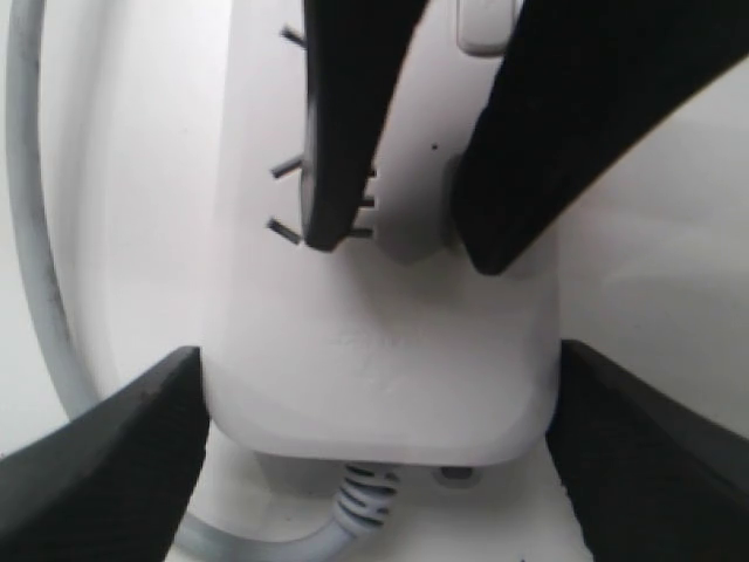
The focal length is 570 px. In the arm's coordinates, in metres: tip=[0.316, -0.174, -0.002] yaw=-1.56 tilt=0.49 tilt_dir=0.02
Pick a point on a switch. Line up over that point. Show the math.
Switch: at (485, 20)
Going straight down, the gripper lands at: (380, 408)
Offset right in the picture ≈ 0.021 m
Offset up in the picture ≈ 0.079 m
Picture right, in the arm's axes = (cos(yaw), sin(yaw)) = (cos(-1.56), sin(-1.56)) = (0.011, -1.000)
Picture up, in the arm's axes = (-sin(yaw), cos(yaw)) = (1.000, 0.011)
Move = offset right * picture right + offset up * picture up = 0.021 * (0.011, -1.000) + 0.079 * (1.000, 0.011) = (0.079, -0.020) m
Target = tip + move = (0.316, -0.174) + (0.079, -0.020) = (0.395, -0.194) m
Length of the move = sqrt(0.079^2 + (-0.020)^2) = 0.081 m
Already lined up (within 0.02 m)? 0.081 >= 0.02, so no
